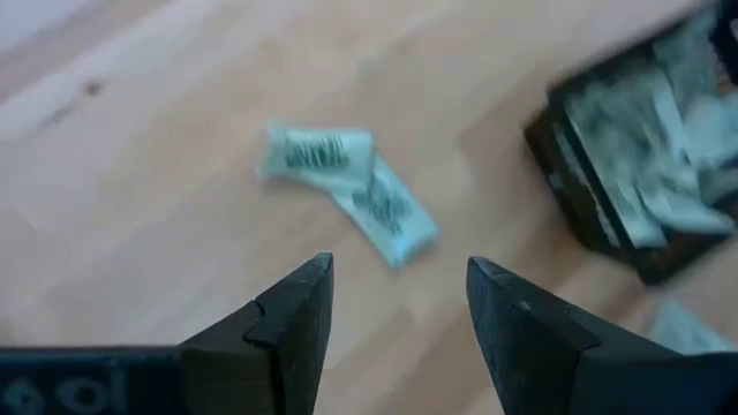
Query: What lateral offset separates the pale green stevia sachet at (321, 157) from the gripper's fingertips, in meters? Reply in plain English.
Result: The left/right gap between the gripper fingers and the pale green stevia sachet at (321, 157) measures 0.038 m left.
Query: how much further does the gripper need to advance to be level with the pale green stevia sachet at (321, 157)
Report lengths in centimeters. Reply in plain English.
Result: Only counting the approach direction, the pale green stevia sachet at (321, 157) is forward of the fingertip plane by 10.6 cm.
